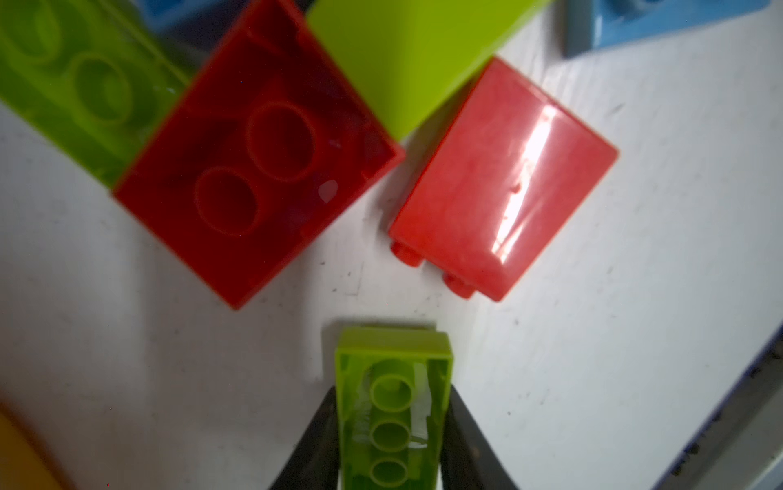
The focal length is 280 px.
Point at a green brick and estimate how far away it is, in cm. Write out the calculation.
Position in the image: (392, 364)
Opposite edges: (337, 408), (447, 408)
Size in pixels = 447 − 337 = 110 px
Physical size ≈ 3.1 cm
Distance from the camera = focal length × physical size / size in pixels = 280 × 3.1 / 110 = 7.9 cm
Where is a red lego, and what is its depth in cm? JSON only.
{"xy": [273, 147], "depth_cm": 5.3}
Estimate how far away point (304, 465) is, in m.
0.06
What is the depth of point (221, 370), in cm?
9.6
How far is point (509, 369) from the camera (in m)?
0.09
